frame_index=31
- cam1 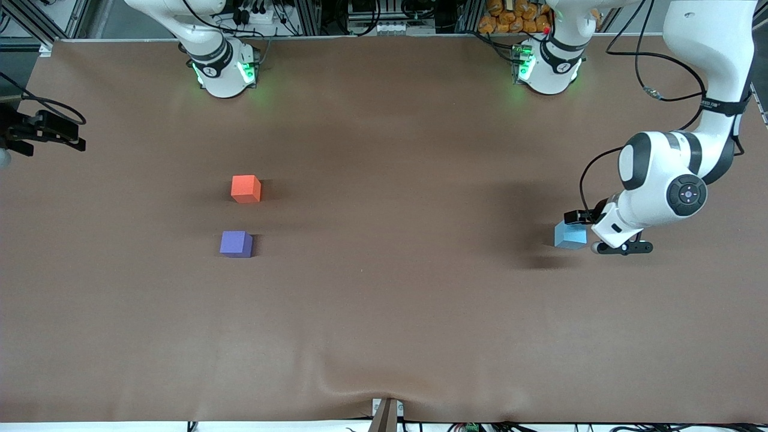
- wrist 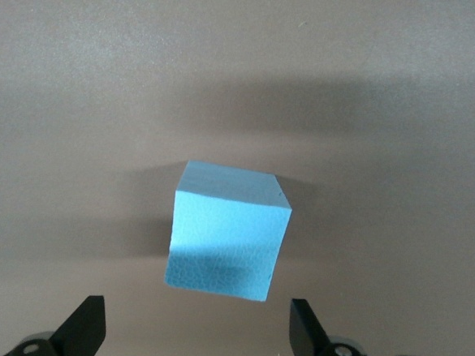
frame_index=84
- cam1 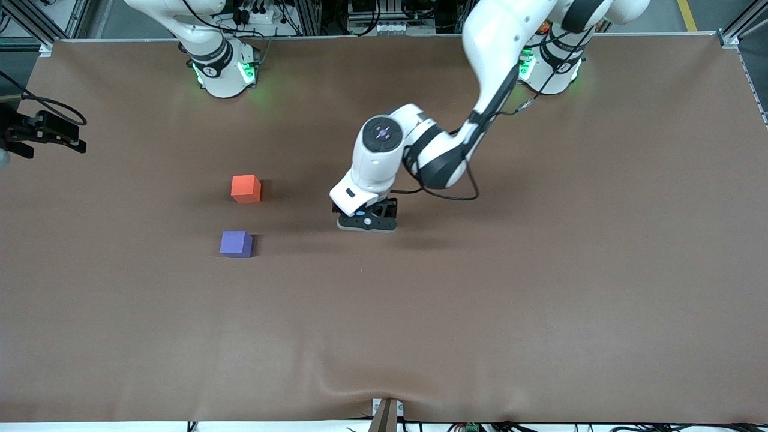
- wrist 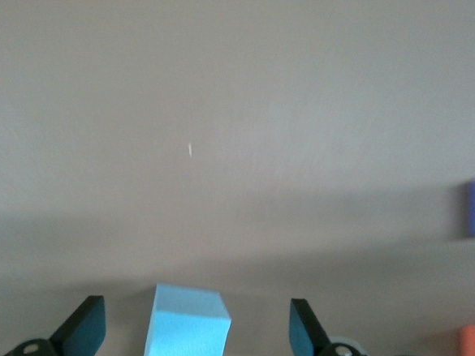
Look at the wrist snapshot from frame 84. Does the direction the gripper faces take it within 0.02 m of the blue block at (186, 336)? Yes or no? no
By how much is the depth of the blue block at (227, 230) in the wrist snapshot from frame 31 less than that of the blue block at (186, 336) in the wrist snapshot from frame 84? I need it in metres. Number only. 0.064
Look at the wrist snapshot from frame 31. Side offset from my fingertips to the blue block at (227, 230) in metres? right by 0.015
